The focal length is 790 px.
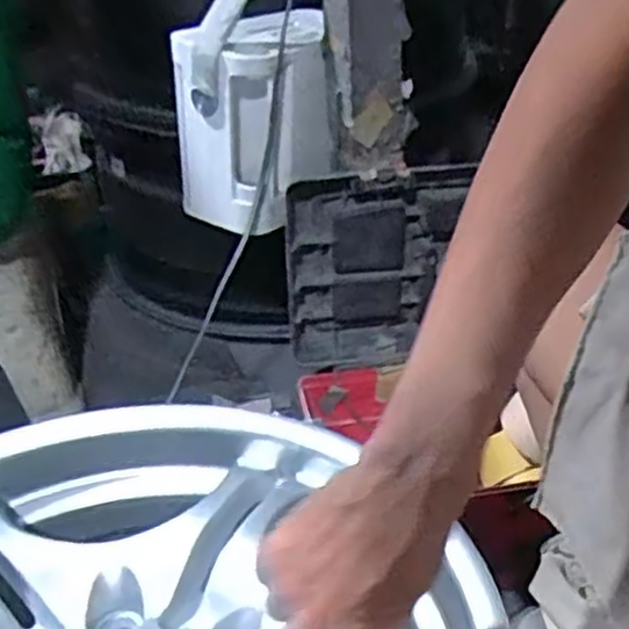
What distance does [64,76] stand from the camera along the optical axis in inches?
47.91

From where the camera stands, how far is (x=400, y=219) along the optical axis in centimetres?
74.5

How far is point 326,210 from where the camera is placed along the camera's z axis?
0.732 metres

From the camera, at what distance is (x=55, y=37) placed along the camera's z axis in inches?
44.83

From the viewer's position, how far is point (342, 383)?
0.800 meters

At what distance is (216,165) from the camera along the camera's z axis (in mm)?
721

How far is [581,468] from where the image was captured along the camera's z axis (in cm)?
49.3

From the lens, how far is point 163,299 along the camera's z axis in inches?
44.84

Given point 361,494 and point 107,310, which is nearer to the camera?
point 361,494

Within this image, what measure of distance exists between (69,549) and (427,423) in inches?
11.51

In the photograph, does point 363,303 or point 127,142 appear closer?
point 363,303

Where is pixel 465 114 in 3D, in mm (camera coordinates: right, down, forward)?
(283, -366, 1493)

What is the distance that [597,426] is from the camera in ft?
1.602

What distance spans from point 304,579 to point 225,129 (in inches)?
16.54

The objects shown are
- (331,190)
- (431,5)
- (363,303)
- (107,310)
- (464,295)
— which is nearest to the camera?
(464,295)

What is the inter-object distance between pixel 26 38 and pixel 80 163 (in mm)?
233

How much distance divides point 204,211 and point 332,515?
427 millimetres

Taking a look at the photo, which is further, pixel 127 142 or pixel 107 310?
pixel 107 310

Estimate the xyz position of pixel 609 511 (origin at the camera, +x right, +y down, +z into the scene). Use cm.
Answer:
(18.6, 12.3, 47.1)

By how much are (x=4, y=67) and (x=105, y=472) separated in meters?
0.734

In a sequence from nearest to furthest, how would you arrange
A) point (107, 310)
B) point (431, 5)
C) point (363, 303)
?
point (363, 303) < point (107, 310) < point (431, 5)

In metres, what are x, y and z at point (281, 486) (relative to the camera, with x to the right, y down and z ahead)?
(-0.024, 0.127, 0.583)

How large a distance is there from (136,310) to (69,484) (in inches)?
21.26
